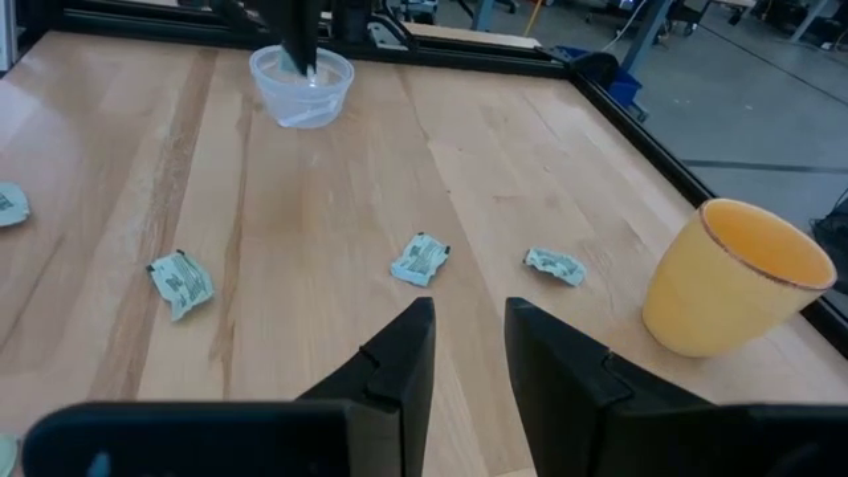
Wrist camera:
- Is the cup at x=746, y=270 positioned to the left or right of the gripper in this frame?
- Right
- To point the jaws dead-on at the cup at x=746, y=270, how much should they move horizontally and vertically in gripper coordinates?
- Right: 186 mm / down: 53 mm
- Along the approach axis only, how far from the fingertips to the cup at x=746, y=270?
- 143 mm
